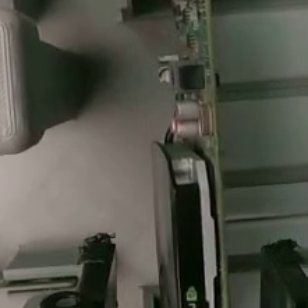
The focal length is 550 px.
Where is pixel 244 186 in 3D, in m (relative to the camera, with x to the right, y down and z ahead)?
(0.042, 0.014, 0.255)

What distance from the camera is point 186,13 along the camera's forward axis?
0.614 feet

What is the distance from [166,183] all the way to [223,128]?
79 millimetres

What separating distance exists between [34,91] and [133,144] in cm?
13.7

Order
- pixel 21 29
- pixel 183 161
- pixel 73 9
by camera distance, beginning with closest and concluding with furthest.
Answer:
pixel 21 29, pixel 183 161, pixel 73 9

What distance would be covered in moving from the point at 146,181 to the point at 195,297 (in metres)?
0.081

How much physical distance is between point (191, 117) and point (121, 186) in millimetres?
82

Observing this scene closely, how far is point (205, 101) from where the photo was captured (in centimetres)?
17.1

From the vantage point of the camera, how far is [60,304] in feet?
0.349

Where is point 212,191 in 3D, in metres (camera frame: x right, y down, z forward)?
(0.018, 0.011, 0.173)

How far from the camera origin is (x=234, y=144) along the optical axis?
0.828 ft

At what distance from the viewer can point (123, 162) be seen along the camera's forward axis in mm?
248

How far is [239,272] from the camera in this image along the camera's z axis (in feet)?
0.854

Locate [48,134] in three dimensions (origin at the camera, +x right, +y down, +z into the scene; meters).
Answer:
(-0.047, -0.009, 0.246)

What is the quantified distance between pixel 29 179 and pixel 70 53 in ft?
0.193

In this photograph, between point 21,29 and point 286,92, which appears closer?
point 21,29

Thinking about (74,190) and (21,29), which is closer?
(21,29)

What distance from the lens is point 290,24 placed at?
0.803 ft

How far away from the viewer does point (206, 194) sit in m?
0.172

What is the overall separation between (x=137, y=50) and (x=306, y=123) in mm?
84

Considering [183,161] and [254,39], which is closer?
[183,161]

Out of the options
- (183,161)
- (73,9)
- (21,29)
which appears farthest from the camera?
(73,9)

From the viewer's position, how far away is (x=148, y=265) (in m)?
0.254
